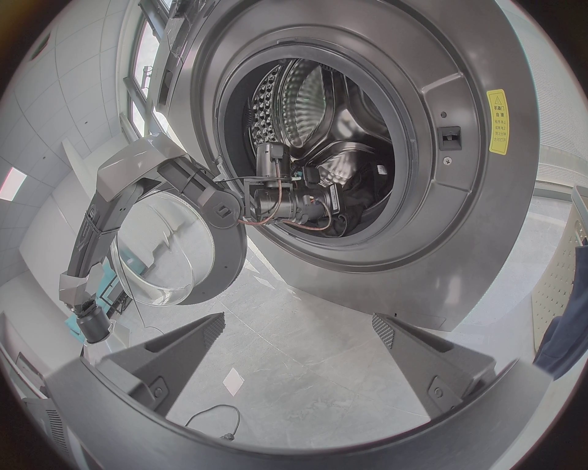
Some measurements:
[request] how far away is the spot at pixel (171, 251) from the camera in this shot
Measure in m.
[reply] 0.314 m
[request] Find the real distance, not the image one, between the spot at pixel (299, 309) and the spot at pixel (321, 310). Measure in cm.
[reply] 8.0 cm
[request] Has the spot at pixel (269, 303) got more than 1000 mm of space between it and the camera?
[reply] no
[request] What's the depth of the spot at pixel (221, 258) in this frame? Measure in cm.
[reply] 39.6 cm
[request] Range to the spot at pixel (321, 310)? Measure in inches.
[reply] 19.2 in
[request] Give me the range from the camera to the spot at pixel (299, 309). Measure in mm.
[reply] 520 mm
